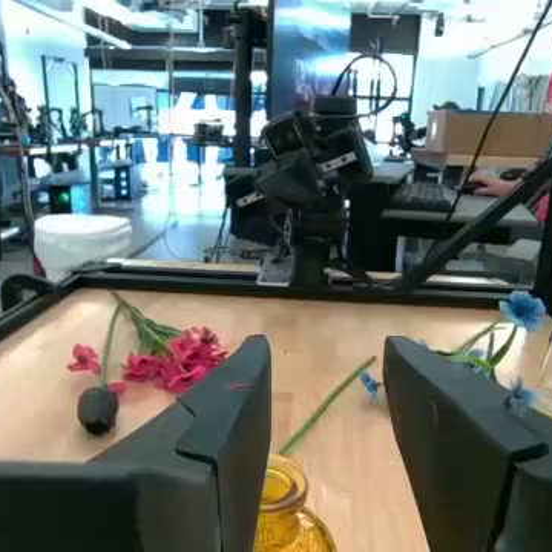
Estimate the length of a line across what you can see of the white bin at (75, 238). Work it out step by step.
Physical size ≈ 43.5 cm
Opposite edges: (36, 248), (126, 248)
Size in pixels = 126 - 36 = 90 px
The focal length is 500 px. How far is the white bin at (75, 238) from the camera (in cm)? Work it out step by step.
Depth = focal length × physical size / size in pixels = 500 × 43.5 / 90 = 241.7 cm
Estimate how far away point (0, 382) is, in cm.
48.9
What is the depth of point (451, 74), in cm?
446.6
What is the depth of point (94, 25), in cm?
466.2
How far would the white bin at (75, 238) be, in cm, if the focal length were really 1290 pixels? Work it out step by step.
Depth = focal length × physical size / size in pixels = 1290 × 43.5 / 90 = 623.5 cm
